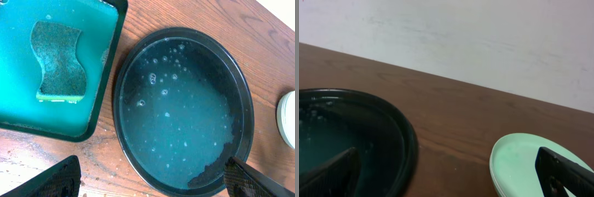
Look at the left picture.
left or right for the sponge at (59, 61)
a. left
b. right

a. left

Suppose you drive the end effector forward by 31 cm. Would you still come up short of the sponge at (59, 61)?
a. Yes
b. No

b. No

